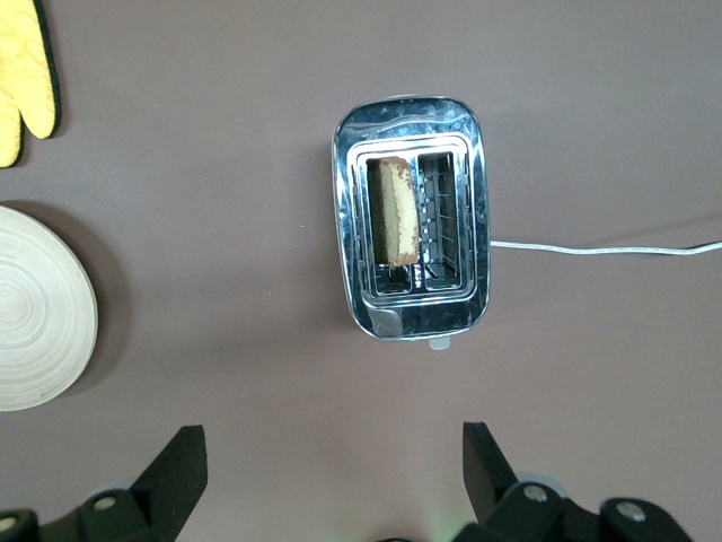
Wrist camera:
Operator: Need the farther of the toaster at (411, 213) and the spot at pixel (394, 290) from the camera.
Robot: The spot at pixel (394, 290) is the more distant one.
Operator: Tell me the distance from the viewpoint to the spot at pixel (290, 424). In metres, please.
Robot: It's about 0.683 m away.
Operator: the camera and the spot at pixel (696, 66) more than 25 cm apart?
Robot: Yes
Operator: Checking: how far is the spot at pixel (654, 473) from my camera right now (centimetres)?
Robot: Estimated at 69.2 cm.
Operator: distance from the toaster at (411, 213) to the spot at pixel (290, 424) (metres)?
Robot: About 0.435 m.
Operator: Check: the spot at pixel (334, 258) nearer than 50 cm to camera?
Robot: No
